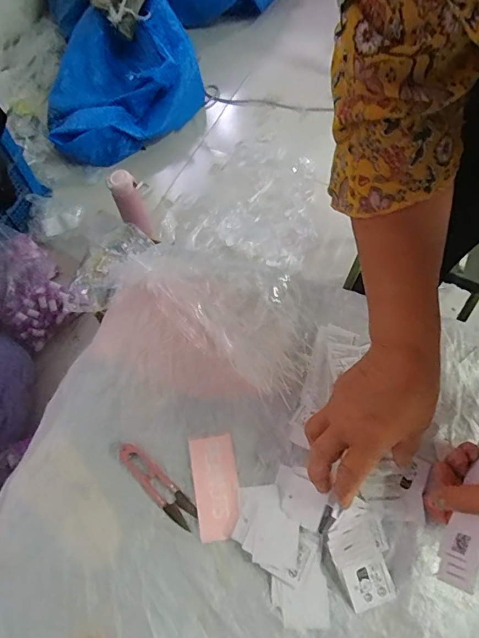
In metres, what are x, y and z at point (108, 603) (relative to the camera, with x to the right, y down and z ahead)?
(-0.117, 0.254, 0.372)

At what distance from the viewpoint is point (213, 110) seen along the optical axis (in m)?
1.41

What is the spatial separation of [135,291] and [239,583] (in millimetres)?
313

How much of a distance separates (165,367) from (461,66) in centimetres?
35.9

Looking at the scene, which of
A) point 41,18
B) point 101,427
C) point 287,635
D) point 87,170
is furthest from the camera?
point 41,18

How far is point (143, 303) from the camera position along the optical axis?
0.48m

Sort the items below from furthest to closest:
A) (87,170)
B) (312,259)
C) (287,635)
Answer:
(87,170), (312,259), (287,635)

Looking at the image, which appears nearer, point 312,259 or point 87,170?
point 312,259

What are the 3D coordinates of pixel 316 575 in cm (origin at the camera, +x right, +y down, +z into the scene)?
(7.0, 23.3, 37.9)

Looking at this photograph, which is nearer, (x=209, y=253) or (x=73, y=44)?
(x=209, y=253)

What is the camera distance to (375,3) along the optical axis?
0.819 feet

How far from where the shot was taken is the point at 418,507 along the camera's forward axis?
1.326ft

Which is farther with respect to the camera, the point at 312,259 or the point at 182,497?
the point at 312,259

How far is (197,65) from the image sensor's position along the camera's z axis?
1.38 meters

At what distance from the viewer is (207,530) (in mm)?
399

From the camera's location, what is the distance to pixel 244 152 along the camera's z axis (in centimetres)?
129.0

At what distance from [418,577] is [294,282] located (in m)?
0.32

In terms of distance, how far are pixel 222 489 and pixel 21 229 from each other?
957 millimetres

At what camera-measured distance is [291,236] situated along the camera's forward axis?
1162 mm

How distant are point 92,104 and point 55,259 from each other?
1.769ft

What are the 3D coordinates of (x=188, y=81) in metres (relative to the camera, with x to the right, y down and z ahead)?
(-0.163, -0.755, 1.326)

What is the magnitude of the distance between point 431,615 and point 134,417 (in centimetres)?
32.8

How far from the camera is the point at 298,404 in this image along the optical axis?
44.9cm
